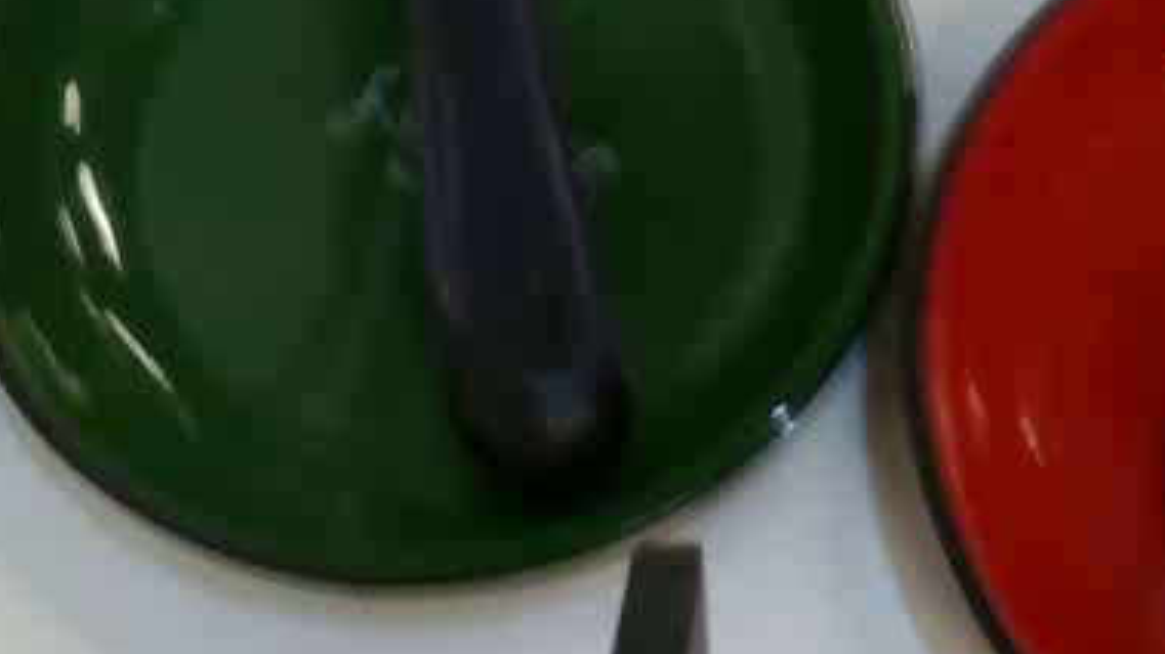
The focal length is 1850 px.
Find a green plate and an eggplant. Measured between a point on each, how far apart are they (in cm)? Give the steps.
Green plate: pixel (185, 216), depth ≈ 44.7 cm
Eggplant: pixel (533, 348), depth ≈ 40.5 cm
Difference in the image plane ≈ 9.3 cm
Depth difference = 44.7 − 40.5 = 4.2 cm
Distance = √(difference in the image plane² + depth difference²) = √(9.3² + 4.2²) = 10.2 cm
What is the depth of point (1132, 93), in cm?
45.0
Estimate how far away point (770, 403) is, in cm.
41.0
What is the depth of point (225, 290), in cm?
44.1
